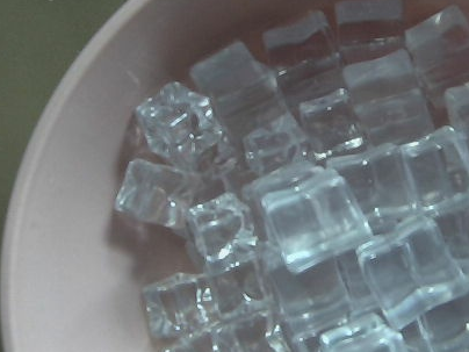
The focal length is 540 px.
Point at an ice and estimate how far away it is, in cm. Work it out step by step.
Location: (412, 252)
Edges: (371, 291), (448, 249)
Apparent span = √((448 − 371)² + (291 − 249)²) = 88 px
Physical span ≈ 2.7 cm
Distance = focal length × physical span ÷ apparent span = 540 × 2.7 ÷ 88 = 16.6 cm
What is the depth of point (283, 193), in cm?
16.5
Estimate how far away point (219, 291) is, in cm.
18.3
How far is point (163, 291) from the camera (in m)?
0.188
